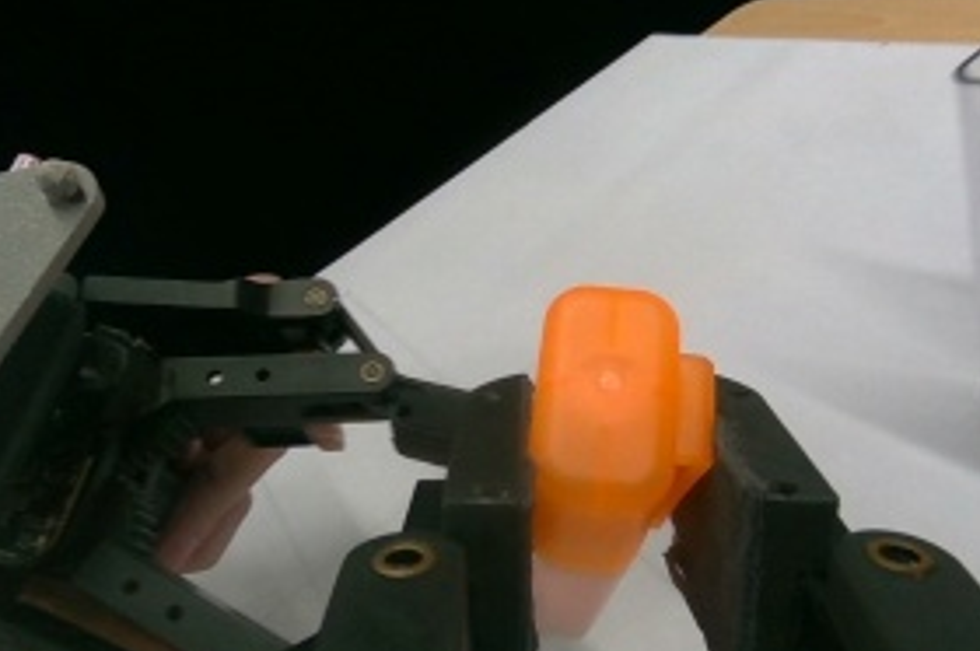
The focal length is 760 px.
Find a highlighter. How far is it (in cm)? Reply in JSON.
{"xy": [603, 435], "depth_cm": 8.2}
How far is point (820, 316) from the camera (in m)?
0.277
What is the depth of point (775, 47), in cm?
45.5
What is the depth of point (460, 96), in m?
1.141
